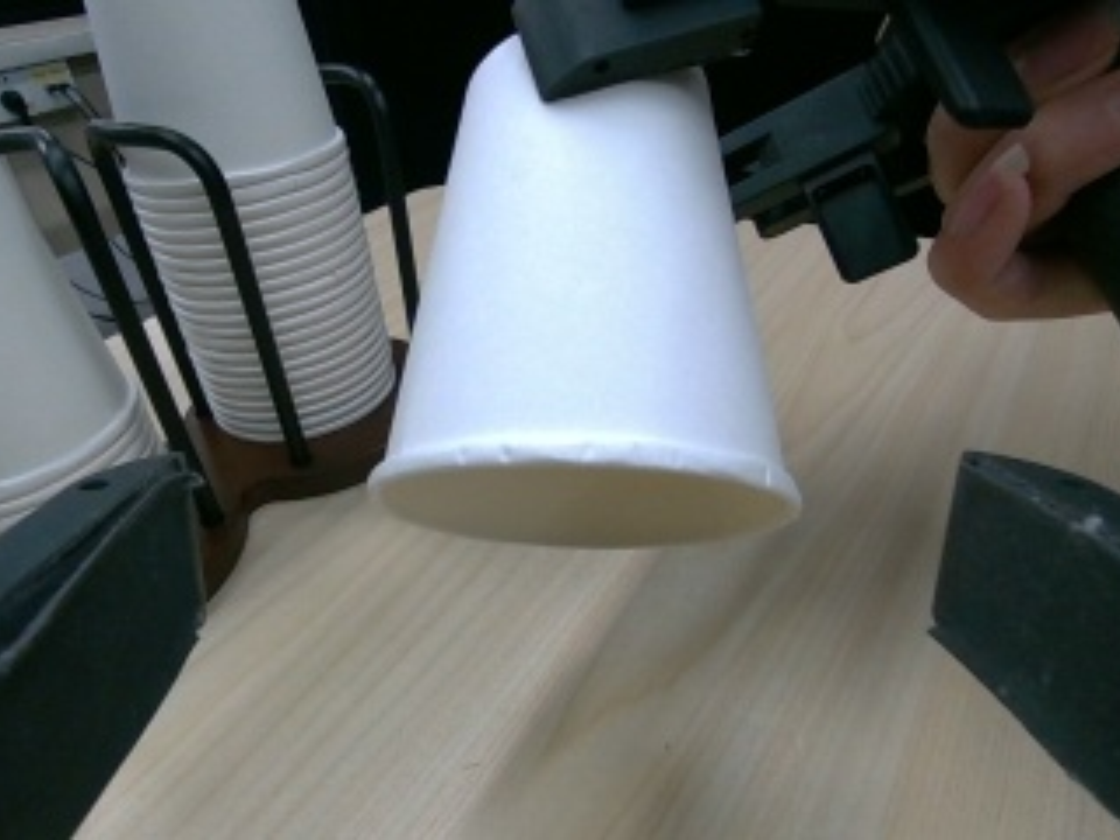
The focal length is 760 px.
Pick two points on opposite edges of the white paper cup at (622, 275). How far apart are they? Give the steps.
True size ≈ 8.7 cm
Opposite edges: (575, 543), (658, 78)
Size in the image = √((658 - 575)² + (543 - 78)²) = 472 px
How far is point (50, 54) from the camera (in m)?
1.375
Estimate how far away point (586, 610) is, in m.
0.219
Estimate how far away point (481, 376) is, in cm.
11.9
